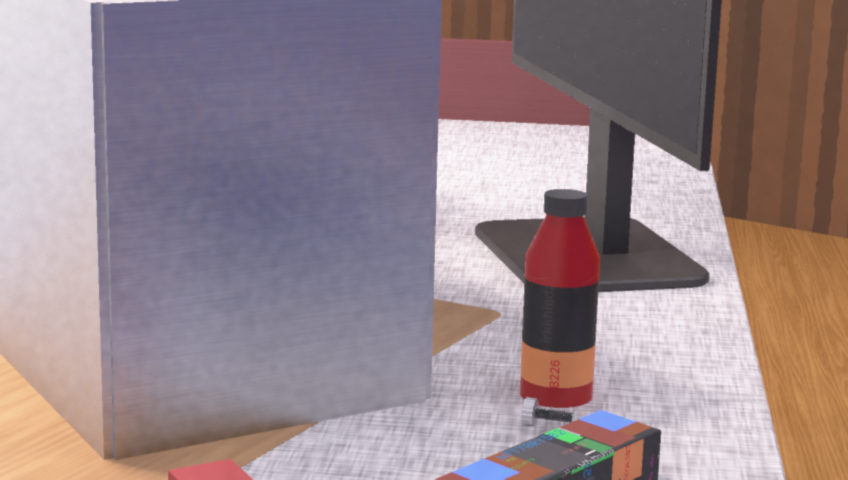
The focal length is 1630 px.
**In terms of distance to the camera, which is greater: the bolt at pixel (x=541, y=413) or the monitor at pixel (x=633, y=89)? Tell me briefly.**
The monitor, by depth.

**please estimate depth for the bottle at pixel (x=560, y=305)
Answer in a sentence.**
It's 112.5 centimeters away.

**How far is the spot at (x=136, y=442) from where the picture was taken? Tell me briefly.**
104.2 centimeters from the camera.

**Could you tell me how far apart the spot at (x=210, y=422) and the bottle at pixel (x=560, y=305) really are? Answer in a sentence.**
They're about 25.2 centimeters apart.

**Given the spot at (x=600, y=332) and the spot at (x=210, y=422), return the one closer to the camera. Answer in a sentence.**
The spot at (x=210, y=422) is closer.

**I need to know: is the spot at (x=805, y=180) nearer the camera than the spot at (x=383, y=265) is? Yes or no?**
No.

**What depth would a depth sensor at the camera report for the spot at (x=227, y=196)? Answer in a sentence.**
The depth is 103.2 centimeters.

